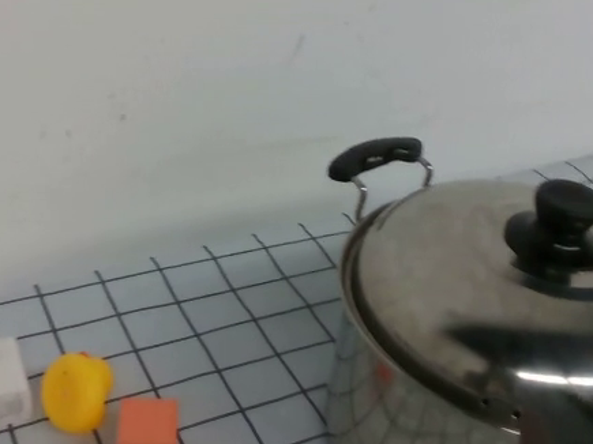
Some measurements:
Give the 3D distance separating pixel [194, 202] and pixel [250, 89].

about 10.6cm

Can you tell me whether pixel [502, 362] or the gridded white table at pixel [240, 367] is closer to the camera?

pixel [502, 362]

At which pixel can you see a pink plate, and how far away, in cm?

I don't see a pink plate.

